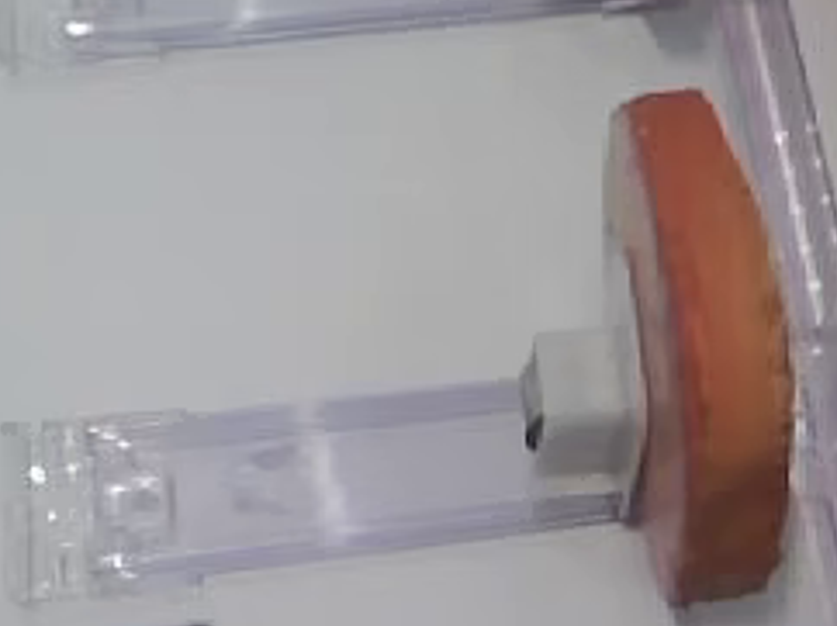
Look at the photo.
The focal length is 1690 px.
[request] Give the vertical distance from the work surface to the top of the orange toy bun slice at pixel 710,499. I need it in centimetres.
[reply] About 9.6 cm.
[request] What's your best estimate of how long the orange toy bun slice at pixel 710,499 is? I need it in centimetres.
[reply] About 9.2 cm.
